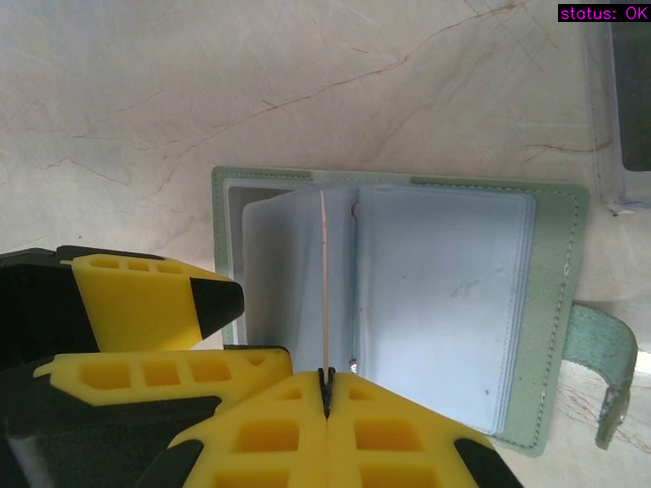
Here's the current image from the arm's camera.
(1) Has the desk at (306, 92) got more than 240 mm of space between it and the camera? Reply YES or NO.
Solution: NO
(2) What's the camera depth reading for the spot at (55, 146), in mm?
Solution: 263 mm
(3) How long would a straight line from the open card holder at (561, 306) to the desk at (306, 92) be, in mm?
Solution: 128 mm
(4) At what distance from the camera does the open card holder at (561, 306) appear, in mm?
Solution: 140 mm
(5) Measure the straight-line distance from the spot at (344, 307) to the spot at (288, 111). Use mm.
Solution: 89 mm
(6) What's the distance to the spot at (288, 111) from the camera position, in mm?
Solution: 174 mm
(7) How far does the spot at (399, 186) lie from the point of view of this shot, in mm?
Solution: 157 mm
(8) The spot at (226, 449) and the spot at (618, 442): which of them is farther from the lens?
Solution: the spot at (618, 442)
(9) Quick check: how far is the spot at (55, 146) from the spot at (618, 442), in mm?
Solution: 336 mm
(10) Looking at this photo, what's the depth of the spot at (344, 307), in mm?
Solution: 174 mm
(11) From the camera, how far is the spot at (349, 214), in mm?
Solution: 167 mm
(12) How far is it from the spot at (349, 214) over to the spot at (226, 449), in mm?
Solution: 118 mm
